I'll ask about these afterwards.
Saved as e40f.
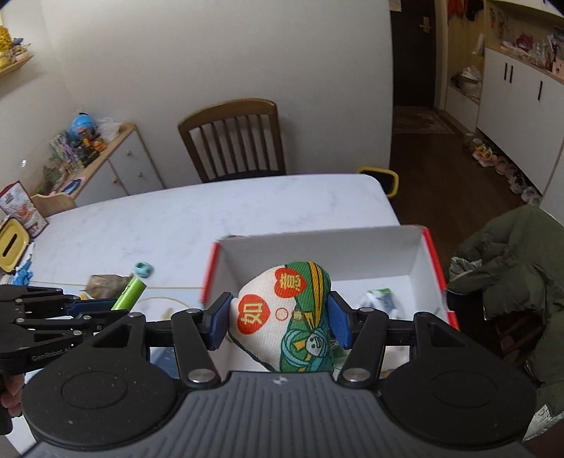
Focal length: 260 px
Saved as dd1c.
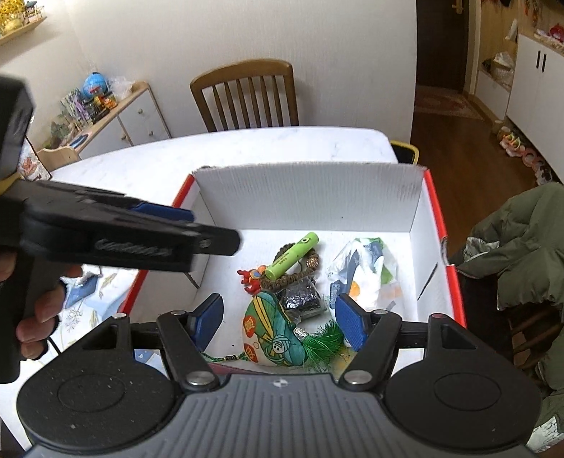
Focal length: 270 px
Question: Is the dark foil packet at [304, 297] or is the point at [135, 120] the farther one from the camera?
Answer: the point at [135, 120]

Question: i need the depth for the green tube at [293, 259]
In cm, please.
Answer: 30.3cm

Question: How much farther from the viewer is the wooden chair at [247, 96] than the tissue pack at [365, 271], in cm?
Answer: 87.5cm

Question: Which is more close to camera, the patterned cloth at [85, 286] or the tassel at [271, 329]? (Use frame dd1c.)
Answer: the tassel

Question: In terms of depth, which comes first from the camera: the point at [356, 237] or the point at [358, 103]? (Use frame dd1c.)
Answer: the point at [356, 237]

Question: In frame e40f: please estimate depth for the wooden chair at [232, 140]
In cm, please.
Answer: 117.9cm

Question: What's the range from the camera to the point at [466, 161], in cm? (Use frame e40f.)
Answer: 173.9cm

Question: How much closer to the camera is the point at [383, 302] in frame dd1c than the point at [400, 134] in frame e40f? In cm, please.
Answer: 191.4cm

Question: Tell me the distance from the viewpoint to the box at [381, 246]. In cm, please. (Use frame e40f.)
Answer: 33.6cm

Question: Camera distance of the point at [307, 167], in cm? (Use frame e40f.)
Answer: 136.5cm

